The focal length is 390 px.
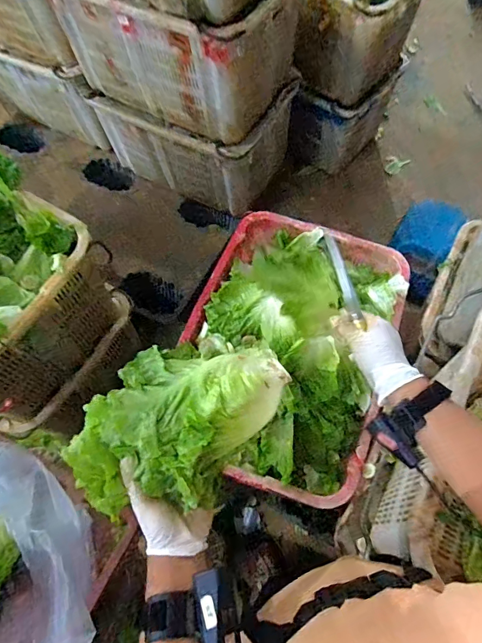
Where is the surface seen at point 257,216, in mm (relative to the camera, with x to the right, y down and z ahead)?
(51, -292, 1097)

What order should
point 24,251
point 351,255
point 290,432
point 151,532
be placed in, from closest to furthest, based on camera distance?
point 151,532 → point 290,432 → point 24,251 → point 351,255

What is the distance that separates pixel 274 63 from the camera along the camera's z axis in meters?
1.137

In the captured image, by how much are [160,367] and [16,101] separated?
1759 millimetres

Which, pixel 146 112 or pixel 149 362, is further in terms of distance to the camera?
pixel 146 112

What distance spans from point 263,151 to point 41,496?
121.2 cm

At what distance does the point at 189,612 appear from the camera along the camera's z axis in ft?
1.167

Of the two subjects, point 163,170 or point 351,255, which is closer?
point 351,255

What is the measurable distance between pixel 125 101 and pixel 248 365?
48.93 inches

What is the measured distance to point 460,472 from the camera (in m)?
0.374

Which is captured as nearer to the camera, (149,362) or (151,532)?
(151,532)

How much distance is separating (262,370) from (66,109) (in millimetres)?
1619

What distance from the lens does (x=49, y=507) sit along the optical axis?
0.541 metres

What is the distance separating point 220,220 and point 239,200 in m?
0.143

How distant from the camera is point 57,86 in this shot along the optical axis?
1436 millimetres

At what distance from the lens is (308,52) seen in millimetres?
1344

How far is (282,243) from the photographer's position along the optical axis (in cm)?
112.5

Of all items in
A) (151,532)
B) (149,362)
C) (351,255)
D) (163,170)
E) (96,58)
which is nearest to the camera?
(151,532)

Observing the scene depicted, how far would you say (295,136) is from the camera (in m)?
1.617

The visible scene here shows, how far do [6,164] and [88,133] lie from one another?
854 millimetres

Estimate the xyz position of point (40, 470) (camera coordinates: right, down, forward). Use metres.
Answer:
(-0.276, 0.208, 0.558)

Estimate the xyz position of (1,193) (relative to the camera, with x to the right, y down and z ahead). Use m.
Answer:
(-0.519, -0.277, 0.900)

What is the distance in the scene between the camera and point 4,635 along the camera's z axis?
0.628 metres
